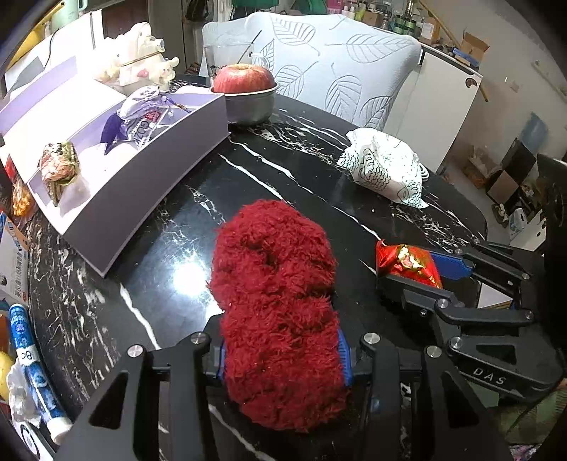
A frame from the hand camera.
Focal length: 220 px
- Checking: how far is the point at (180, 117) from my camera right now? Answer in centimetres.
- 24.3 centimetres
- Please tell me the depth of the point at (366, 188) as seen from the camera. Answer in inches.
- 8.2 inches
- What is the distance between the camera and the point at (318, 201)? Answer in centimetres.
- 19.1 centimetres
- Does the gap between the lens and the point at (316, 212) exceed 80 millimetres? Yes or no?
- yes
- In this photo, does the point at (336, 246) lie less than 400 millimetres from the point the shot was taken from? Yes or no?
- yes
